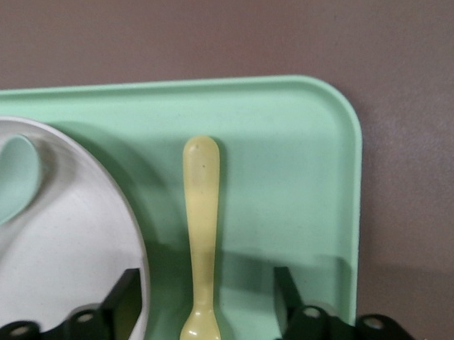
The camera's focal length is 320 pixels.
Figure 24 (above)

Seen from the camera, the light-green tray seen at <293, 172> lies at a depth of 18 centimeters.
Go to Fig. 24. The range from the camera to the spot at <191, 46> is 19 centimeters.
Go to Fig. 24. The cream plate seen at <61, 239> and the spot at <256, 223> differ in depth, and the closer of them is the spot at <256, 223>.
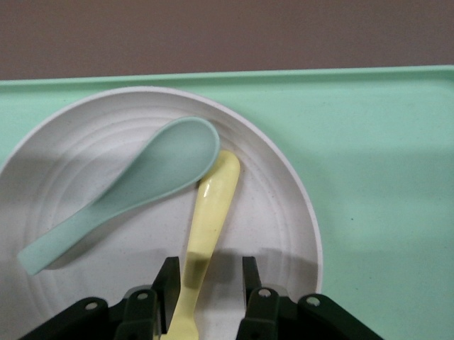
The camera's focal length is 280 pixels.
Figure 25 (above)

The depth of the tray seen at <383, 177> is 17 centimeters.
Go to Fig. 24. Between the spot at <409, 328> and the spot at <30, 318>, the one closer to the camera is the spot at <409, 328>.
